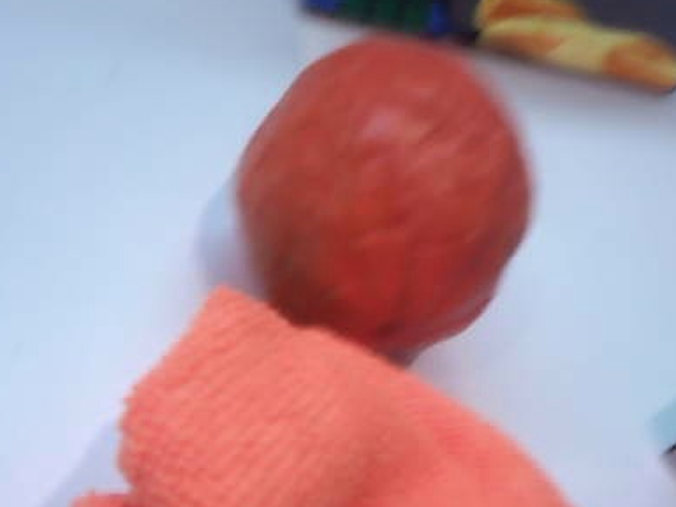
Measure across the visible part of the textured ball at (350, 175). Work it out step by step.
Real size ≈ 6.6 cm
Edges: (257, 129), (509, 255)
Apparent size = √((509 - 257)² + (255 - 129)²) = 282 px
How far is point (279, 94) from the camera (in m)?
0.276
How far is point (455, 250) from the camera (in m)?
0.174
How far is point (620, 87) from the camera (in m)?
0.373
